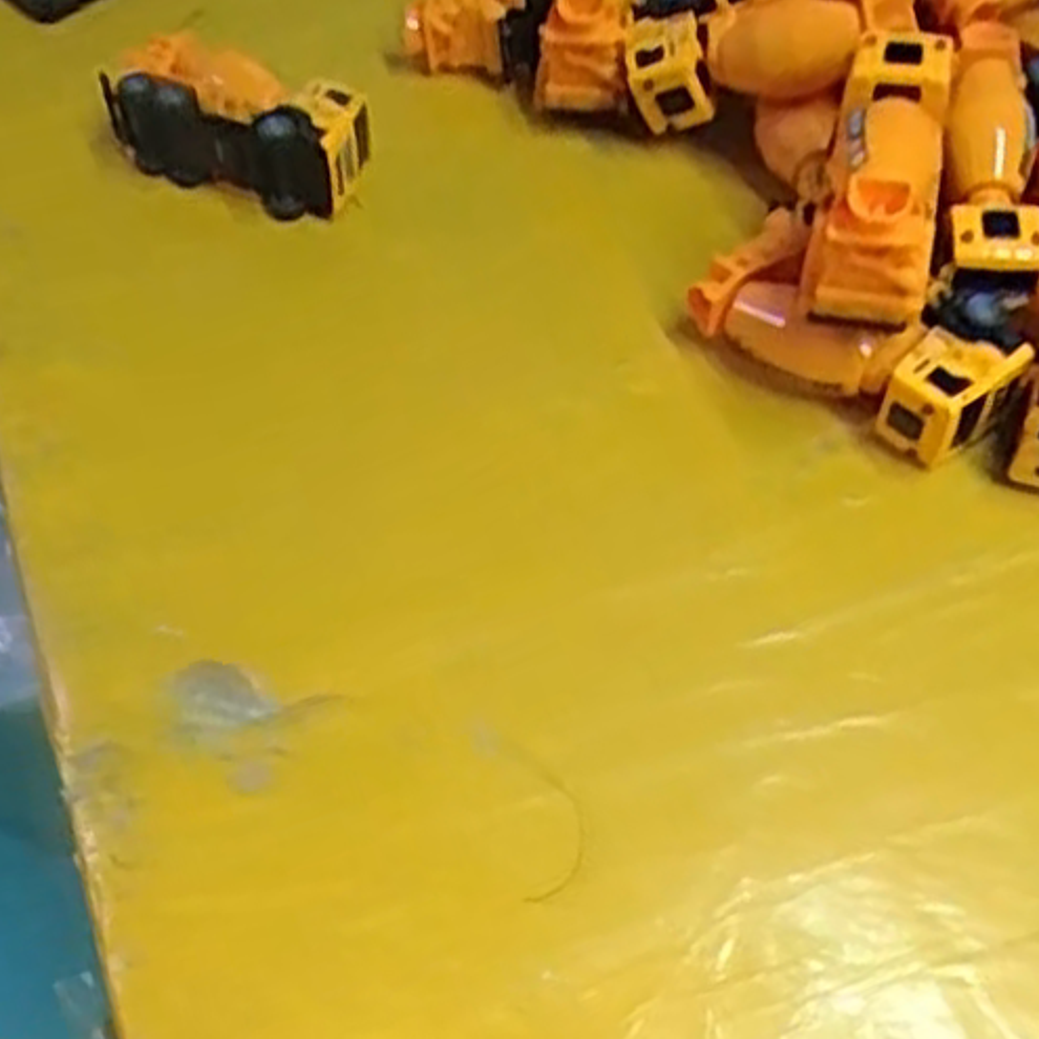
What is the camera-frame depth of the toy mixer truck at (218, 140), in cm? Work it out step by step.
Edge pixels: (99, 76), (367, 166)
True size across the line of sight ~ 11.2 cm
Apparent size = sqrt((367 - 99)**2 + (166 - 76)**2) = 283 px
Focal length ~ 1350 px
Depth = focal length * true size / apparent size = 1350 * 11.2 / 283 = 53.4 cm
